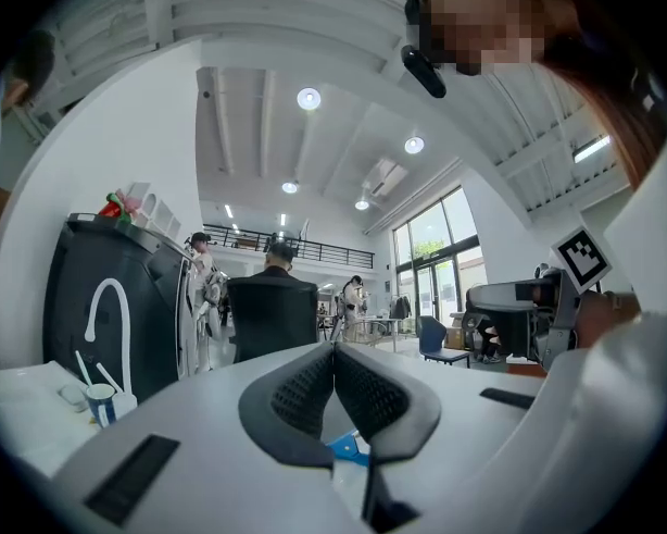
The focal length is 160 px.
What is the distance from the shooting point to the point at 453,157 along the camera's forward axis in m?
3.73

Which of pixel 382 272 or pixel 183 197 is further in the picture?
pixel 382 272

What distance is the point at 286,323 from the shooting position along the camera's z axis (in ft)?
2.52

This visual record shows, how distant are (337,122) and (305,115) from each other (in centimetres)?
96.8

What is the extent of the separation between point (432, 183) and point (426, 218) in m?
1.27

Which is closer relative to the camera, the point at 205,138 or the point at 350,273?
the point at 205,138

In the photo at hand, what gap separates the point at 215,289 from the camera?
1654mm

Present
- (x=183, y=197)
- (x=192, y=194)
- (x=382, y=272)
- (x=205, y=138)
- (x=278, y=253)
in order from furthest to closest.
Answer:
1. (x=382, y=272)
2. (x=205, y=138)
3. (x=192, y=194)
4. (x=183, y=197)
5. (x=278, y=253)

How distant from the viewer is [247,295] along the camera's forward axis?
2.458ft

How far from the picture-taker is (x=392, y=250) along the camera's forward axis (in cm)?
664.4

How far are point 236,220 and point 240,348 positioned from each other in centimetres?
660.7

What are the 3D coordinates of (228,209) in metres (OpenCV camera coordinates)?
(-4.203, -2.297, 5.745)

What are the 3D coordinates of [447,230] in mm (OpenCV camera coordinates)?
(3618, -1160, 4592)

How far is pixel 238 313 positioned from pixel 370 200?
6603 mm

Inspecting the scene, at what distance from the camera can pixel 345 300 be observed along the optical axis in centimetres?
303.5

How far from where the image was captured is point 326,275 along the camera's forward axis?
709.3 cm

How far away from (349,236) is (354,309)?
197.34 inches

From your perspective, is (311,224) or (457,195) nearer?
(457,195)

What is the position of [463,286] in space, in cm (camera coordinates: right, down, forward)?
(367.2, 57.4, 397.4)

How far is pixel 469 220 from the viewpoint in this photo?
3.88 meters

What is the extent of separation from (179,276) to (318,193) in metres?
7.05

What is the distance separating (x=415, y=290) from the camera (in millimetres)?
5485

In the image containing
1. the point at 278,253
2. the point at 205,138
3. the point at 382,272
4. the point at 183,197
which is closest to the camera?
the point at 278,253
